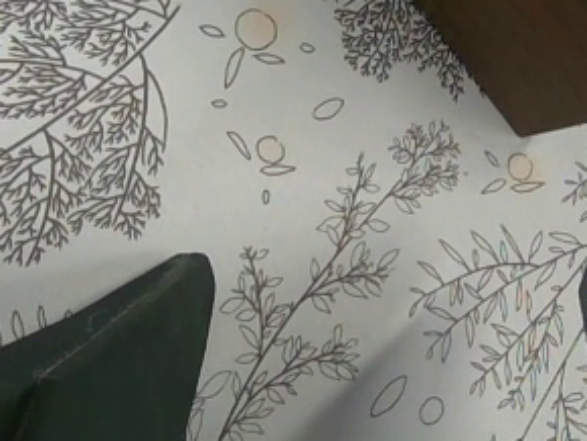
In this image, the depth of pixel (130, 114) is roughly 15.7 centimetres.
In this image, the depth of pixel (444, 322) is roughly 17.8 centimetres.
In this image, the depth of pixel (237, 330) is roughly 16.1 centimetres.
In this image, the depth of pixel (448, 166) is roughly 18.2 centimetres.
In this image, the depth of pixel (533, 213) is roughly 19.0 centimetres.
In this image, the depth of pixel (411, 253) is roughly 17.7 centimetres.
